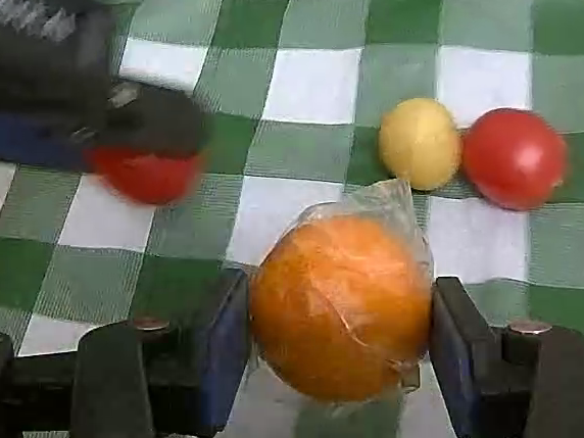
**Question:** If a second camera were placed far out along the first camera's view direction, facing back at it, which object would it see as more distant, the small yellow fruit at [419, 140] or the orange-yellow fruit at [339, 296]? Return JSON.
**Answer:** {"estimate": "the orange-yellow fruit"}

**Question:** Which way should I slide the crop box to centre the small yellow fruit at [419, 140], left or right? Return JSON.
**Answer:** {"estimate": "right"}

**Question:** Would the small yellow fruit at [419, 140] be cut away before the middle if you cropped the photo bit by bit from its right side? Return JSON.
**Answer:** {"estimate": "yes"}

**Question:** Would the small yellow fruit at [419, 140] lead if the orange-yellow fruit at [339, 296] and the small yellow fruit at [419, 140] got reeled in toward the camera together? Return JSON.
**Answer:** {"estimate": "no"}

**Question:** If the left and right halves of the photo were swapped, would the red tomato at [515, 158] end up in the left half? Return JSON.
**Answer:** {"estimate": "yes"}

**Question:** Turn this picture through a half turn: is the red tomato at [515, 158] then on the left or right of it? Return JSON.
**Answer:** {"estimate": "left"}

